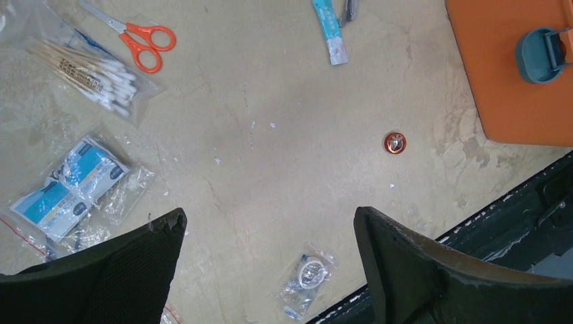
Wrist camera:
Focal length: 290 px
Q1. Of point (251, 75) and point (90, 298), which one is farther from the camera?
A1. point (251, 75)

Q2. Find the distance between point (365, 167) and the camera. In centimetres, please.
A2. 35 centimetres

Q3. Compute the depth of point (178, 66) in camera coordinates. In centimetres, please.
A3. 30 centimetres

Q4. How big is the depth gap between point (356, 160) and point (96, 139)? In centimetres, please.
A4. 6 centimetres

Q5. Tell me how far into the scene point (360, 219) sits, measured from the camera. In centimetres, please.
A5. 15 centimetres

Q6. Measure how far point (178, 66) and point (90, 298) are from each other. In centimetres, please.
A6. 27 centimetres

